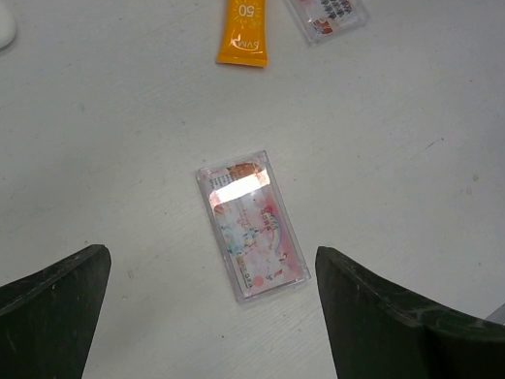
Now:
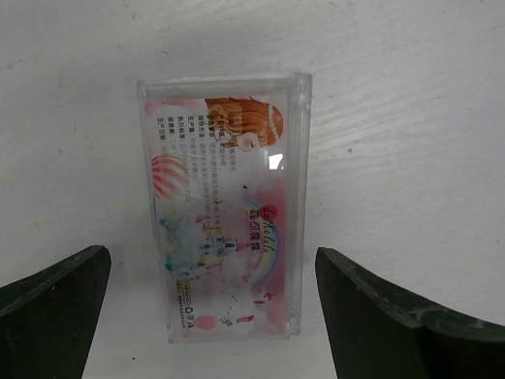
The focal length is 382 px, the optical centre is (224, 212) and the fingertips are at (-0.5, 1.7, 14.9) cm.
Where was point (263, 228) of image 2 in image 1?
[269, 217]
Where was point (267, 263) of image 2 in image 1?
[277, 235]
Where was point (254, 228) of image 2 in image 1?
[265, 218]
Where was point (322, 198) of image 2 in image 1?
[292, 203]
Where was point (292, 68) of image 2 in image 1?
[256, 149]
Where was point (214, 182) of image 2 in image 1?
[240, 201]
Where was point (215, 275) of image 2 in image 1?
[254, 250]
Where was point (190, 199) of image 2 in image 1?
[231, 212]
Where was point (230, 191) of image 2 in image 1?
[248, 204]
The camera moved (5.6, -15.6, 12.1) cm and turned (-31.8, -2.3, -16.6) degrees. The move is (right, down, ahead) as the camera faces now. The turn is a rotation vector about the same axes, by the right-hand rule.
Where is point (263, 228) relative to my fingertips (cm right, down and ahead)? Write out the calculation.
Same point in image 1: (269, 217)
Lens distortion: small
Corrected for the turn = (269, 217) rotated by (31.8, 2.3, 16.6) degrees = (324, 4)
Parallax in y = 4 − 228 = -224 px
Pixels from centre = 4 − 212 = -208 px
Depth = (focal length × move down − pixels from centre × move ahead) ÷ parallax = (382 × (-15.6) − (-208) × 12.1) ÷ (-224) = (-5959.2 − (-2516.8)) ÷ (-224) = -3442.4 ÷ (-224) = 15.4 cm
Right of the camera = (x − centre x) × depth ÷ focal length = (263 − 224) × 15.4 ÷ 382 = 1.6 cm
Down from the camera = (y − centre y) × depth ÷ focal length = (228 − 212) × 15.4 ÷ 382 = 0.6 cm
Offset = (right, down, depth) − fingertips = (1.6, 0.6, 15.4) − (-0.5, 1.7, 14.9) = (2.1, -1.1, 0.5) cm
Between the fingers? maybe
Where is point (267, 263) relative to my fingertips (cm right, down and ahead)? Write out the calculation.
Same point in image 1: (277, 235)
Lens distortion: small
Corrected for the turn = (277, 235) rotated by (31.8, 2.3, 16.6) degrees = (324, 29)
Parallax in y = 29 − 263 = -234 px
Pixels from centre = 29 − 212 = -183 px
Depth = (focal length × move down − pixels from centre × move ahead) ÷ parallax = (382 × (-15.6) − (-183) × 12.1) ÷ (-234) = (-5959.2 − (-2214.3)) ÷ (-234) = -3744.9 ÷ (-234) = 16.0 cm
Right of the camera = (x − centre x) × depth ÷ focal length = (267 − 224) × 16.0 ÷ 382 = 1.8 cm
Down from the camera = (y − centre y) × depth ÷ focal length = (263 − 212) × 16.0 ÷ 382 = 2.1 cm
Offset = (right, down, depth) − fingertips = (1.8, 2.1, 16.0) − (-0.5, 1.7, 14.9) = (2.3, 0.4, 1.1) cm
Between the fingers? maybe
